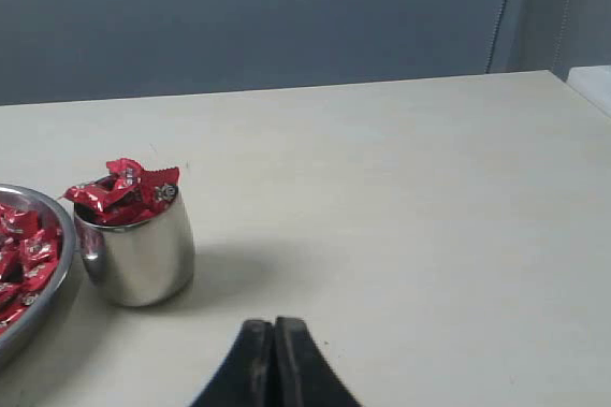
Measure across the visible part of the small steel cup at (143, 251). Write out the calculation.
True size ≈ 7.3 cm
Opposite edges: (81, 258), (193, 246)
Size in the image = √((193 - 81)² + (258 - 246)²) = 113 px
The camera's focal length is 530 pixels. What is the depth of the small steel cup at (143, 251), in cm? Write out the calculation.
Depth = focal length · true size / size in the image = 530 · 7.3 / 113 = 34.2 cm
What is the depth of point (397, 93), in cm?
63.9
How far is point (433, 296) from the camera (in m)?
0.367
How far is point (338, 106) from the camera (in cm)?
61.7
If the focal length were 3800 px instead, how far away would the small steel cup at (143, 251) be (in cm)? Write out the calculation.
Depth = focal length · true size / size in the image = 3800 · 7.3 / 113 = 245.5 cm
